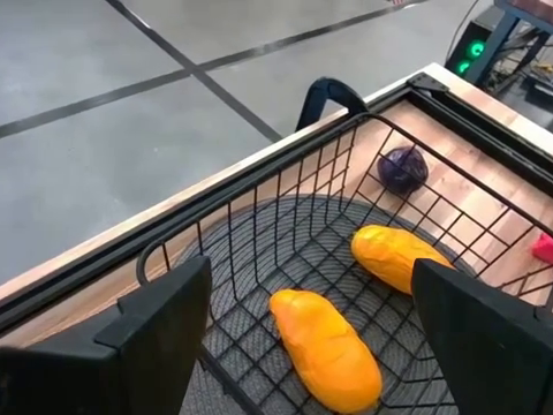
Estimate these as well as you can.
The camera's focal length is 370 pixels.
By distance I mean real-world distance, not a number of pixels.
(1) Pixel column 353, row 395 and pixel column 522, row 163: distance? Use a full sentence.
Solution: distance from pixel column 353, row 395 to pixel column 522, row 163 is roughly 18.3 inches
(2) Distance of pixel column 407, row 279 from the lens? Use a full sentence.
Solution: Pixel column 407, row 279 appears at a camera distance of 14.0 inches.
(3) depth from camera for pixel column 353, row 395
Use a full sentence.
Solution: The distance from the camera to pixel column 353, row 395 is 10.9 inches.
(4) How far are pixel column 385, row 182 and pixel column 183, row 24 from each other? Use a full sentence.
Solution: distance from pixel column 385, row 182 to pixel column 183, row 24 is roughly 90.5 inches
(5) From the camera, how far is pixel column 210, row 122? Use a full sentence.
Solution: From where the picture was taken, pixel column 210, row 122 is about 70.9 inches away.
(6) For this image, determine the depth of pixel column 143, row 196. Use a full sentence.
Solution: Pixel column 143, row 196 appears at a camera distance of 57.5 inches.
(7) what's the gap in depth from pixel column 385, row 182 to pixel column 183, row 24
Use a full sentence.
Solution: Compared with pixel column 385, row 182, pixel column 183, row 24 is farther from the lens by 73.9 inches.
